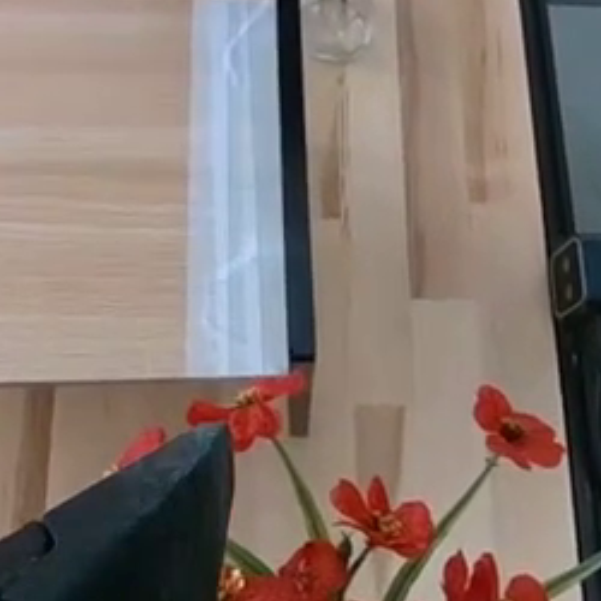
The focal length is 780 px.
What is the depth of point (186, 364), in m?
0.333
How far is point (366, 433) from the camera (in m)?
0.474
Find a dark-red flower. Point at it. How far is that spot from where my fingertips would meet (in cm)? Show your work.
Where the fingertips would meet: at (447, 470), depth ≈ 11.0 cm
Dark-red flower: at (395, 527), depth ≈ 23.1 cm
Ahead = object depth - fingertip depth = 23.1 - 11.0 = 12.1 cm
Right of the fingertips ≈ -0.4 cm
Down from the fingertips ≈ 3.8 cm
Distance = √(ahead² + right² + down²) = √(12.1² + (-0.4)² + 3.8²) = 12.7 cm
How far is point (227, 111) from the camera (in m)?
0.367
